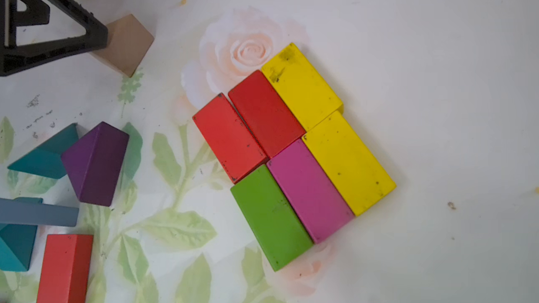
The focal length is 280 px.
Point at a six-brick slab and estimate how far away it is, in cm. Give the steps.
Pixel: (294, 155)
Endpoints: (240, 83), (336, 229)
Apparent size = √((336 − 240)² + (229 − 83)²) = 175 px
Real size ≈ 11.9 cm
Depth = focal length × real size ÷ apparent size = 280 × 11.9 ÷ 175 = 19.0 cm
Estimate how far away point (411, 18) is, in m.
0.205
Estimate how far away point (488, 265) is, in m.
0.165
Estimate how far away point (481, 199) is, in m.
0.172
